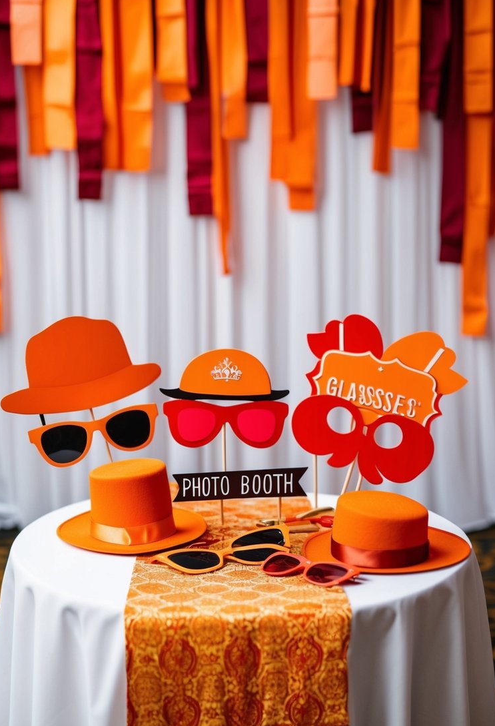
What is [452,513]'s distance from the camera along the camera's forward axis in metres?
3.46

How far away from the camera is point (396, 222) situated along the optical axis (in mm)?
3316

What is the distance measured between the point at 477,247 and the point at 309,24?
1204mm

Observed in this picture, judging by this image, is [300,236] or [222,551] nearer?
[222,551]

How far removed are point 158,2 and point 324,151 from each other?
3.00ft

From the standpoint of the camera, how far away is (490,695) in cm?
147

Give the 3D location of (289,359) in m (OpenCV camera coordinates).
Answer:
(0.19, -0.02, 3.33)

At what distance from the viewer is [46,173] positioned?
319cm

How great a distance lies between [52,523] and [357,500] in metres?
0.70

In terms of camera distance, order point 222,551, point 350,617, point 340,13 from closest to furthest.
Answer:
point 350,617 → point 222,551 → point 340,13

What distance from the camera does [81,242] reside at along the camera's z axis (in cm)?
323

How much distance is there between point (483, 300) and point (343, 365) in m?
1.98

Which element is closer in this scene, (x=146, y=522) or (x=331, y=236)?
(x=146, y=522)

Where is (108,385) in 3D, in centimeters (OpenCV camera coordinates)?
(-32, 5, 171)

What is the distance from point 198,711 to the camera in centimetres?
120

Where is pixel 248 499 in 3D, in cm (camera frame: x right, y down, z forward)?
(0, 34, 188)

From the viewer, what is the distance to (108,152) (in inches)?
123

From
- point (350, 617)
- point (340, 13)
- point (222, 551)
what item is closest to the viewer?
point (350, 617)

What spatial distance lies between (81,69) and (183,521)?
2.19 metres

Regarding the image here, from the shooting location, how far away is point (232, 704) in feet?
3.96

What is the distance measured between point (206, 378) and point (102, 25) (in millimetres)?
2078

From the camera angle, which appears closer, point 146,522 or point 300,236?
point 146,522

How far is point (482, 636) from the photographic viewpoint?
1468 millimetres
